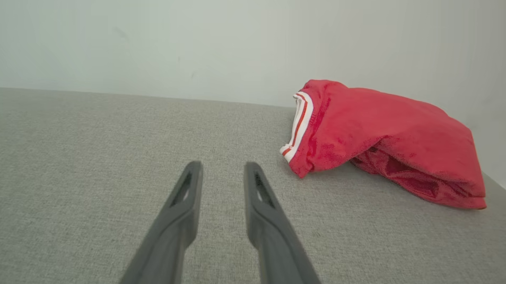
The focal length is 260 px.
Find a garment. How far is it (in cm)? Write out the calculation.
Location: (391, 142)
Opposite edges: (292, 124), (478, 161)
Span in the image = √((478 - 292)² + (161 - 124)²) = 190 px
True span ≈ 18.5 cm
Distance from the camera = focal length · true span / span in the image = 260 · 18.5 / 190 = 25.3 cm
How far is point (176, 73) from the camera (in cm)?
63.6
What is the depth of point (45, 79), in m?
0.67
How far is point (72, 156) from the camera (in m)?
0.29
